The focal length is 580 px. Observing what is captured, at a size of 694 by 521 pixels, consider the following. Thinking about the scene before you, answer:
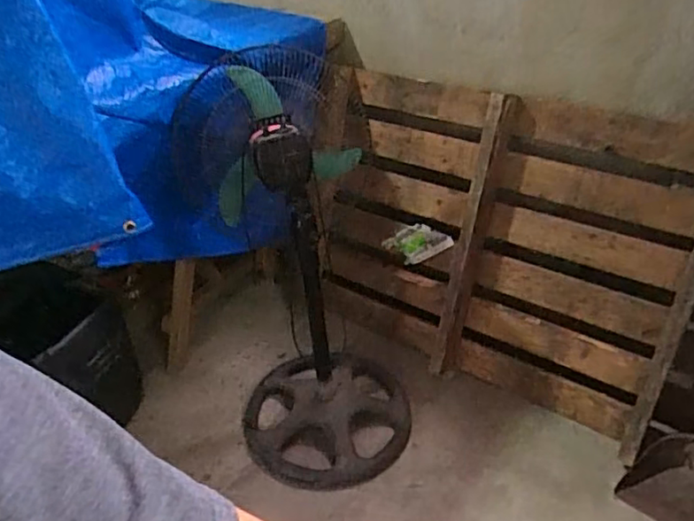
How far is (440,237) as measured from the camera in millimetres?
1511

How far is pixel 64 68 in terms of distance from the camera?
860 mm

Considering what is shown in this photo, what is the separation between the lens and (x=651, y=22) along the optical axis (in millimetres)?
1181

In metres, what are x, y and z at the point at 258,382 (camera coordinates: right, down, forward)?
(-0.249, 0.340, 1.626)

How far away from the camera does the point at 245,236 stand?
1.245 m

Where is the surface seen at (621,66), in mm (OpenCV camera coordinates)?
(576, -408, 1245)

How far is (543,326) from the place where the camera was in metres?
1.403

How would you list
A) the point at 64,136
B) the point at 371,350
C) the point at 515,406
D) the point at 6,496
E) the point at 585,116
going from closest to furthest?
the point at 6,496
the point at 64,136
the point at 585,116
the point at 515,406
the point at 371,350

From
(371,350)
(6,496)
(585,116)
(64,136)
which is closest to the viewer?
(6,496)

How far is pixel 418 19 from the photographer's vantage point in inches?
56.20

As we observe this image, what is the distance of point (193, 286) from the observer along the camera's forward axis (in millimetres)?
1728

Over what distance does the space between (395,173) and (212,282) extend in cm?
63.0

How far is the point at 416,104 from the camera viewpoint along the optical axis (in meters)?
1.465

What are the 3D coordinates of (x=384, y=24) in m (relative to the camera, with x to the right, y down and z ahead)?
(0.098, -0.617, 1.532)

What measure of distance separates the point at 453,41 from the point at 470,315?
68.2cm

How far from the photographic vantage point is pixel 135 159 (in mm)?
1141

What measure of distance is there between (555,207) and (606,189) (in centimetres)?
11.5

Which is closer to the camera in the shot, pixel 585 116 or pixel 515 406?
pixel 585 116

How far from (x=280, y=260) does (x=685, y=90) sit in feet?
3.449

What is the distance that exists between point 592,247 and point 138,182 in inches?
39.09

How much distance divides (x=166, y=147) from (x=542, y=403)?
1042 mm

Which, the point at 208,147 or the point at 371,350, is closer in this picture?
the point at 208,147

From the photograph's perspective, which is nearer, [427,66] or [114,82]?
[114,82]
